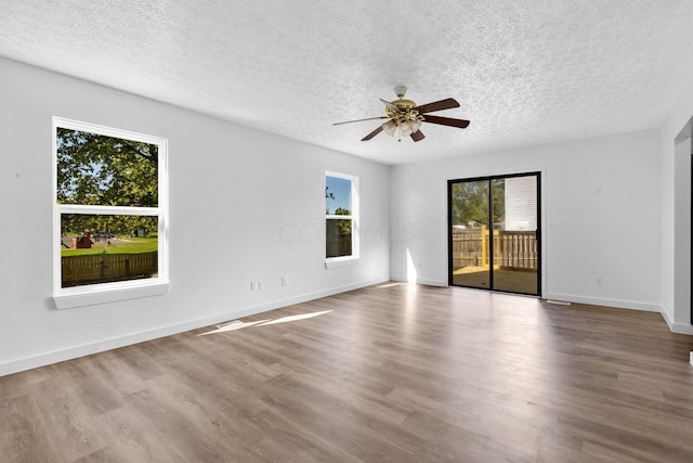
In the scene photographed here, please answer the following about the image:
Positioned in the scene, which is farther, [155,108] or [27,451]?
[155,108]

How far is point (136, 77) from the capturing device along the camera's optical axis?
317 cm

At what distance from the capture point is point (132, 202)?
370cm

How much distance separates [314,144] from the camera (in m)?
5.70

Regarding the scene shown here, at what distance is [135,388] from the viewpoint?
2.61m

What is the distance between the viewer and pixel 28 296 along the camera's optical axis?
2943 millimetres

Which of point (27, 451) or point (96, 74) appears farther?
point (96, 74)

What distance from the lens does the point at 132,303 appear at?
141 inches

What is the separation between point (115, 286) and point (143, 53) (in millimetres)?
2278

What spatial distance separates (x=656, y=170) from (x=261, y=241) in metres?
5.64

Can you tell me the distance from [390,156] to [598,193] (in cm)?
341

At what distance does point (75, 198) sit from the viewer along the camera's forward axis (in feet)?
10.8

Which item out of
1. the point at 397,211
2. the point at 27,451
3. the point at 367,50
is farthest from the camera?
the point at 397,211

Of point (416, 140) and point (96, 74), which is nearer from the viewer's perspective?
point (96, 74)

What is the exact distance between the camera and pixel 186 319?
13.2ft

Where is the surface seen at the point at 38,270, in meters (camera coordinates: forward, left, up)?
(2.99, 2.69, -0.34)

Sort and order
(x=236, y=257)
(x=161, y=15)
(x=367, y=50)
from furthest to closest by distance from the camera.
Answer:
1. (x=236, y=257)
2. (x=367, y=50)
3. (x=161, y=15)

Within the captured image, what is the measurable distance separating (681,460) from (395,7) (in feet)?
9.77

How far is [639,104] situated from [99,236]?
19.7 ft

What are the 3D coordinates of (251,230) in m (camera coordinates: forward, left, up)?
(4.74, 1.31, 0.01)

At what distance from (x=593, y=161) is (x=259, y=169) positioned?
5.04 meters

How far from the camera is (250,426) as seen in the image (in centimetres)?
212

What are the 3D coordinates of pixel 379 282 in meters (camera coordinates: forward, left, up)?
(7.29, -0.70, -1.08)
